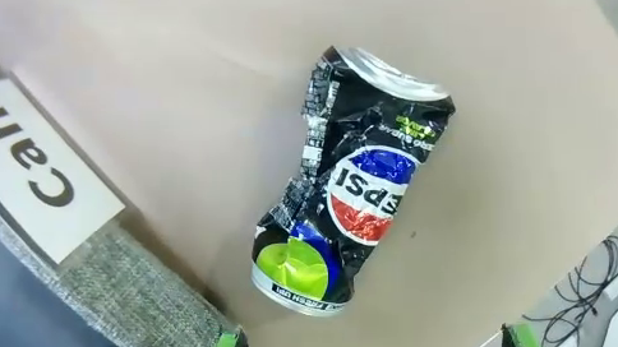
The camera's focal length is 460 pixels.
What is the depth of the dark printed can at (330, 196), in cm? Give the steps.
True size ~ 11.6 cm
Opposite edges: (278, 301), (394, 69)
Apparent size = sqrt((394 - 278)**2 + (301 - 69)**2) = 259 px
Distance = focal length * true size / apparent size = 460 * 11.6 / 259 = 20.6 cm
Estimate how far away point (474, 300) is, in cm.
28.3
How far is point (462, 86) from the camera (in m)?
0.243
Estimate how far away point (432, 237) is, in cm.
26.6
